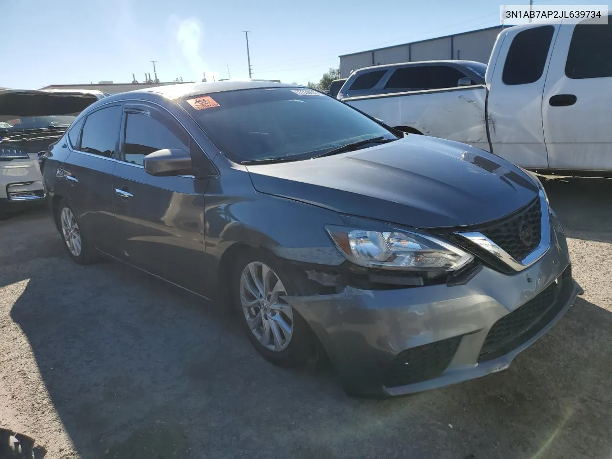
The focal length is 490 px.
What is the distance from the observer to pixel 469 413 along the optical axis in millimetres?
2387

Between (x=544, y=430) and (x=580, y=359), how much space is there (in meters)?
0.68

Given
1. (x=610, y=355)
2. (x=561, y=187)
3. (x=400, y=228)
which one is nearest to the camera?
(x=400, y=228)

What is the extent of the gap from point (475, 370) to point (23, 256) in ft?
16.9

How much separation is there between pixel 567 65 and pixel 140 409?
5277 mm

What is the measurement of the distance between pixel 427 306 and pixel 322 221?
64 cm

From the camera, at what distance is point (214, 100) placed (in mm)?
3504

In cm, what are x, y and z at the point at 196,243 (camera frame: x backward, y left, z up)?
(-312, 70, -9)

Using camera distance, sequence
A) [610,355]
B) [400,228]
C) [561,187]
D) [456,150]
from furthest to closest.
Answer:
[561,187]
[456,150]
[610,355]
[400,228]

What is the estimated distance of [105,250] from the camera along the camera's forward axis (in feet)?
14.3

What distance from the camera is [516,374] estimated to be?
2.64 metres

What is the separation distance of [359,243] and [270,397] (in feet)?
3.40

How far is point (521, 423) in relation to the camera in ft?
7.51

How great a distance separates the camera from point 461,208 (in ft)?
7.70

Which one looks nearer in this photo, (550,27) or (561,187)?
(550,27)

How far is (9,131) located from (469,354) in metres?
8.31

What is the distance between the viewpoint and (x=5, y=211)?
739cm

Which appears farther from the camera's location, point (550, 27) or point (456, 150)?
point (550, 27)

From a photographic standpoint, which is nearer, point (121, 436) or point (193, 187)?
point (121, 436)

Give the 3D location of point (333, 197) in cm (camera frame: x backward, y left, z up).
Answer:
(-243, -14, 16)

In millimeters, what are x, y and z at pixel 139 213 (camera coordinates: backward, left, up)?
(-3592, 1224, 118)

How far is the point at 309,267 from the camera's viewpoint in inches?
93.8

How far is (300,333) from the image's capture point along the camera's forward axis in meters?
2.61
